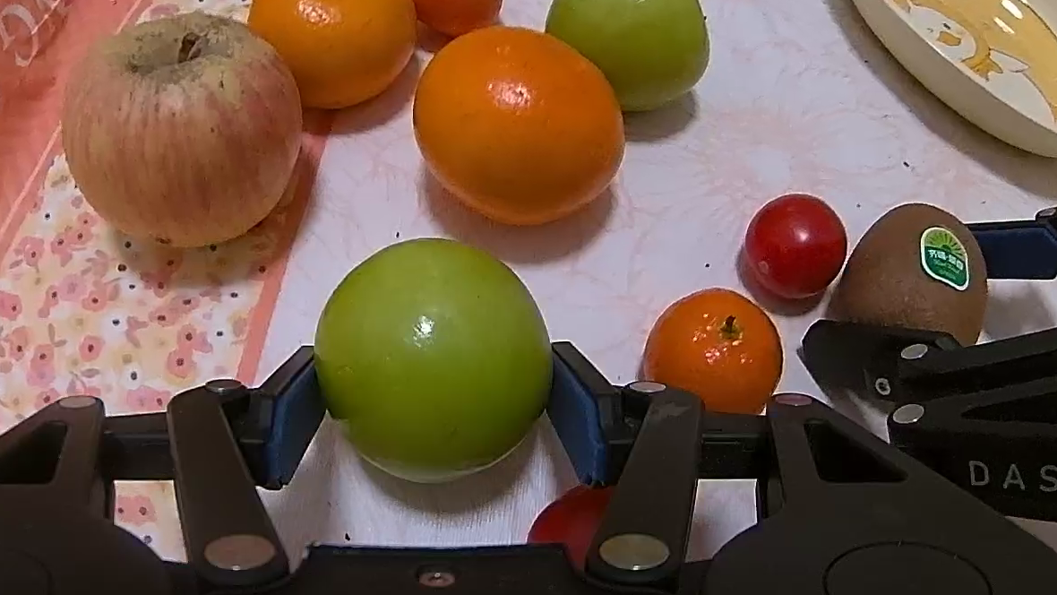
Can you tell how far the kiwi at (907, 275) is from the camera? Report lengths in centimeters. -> around 14.9 centimeters
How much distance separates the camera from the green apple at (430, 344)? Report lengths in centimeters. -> around 12.1 centimeters
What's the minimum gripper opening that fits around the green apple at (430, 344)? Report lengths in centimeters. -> around 4.6 centimeters
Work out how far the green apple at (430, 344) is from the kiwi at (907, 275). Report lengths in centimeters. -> around 13.2 centimeters
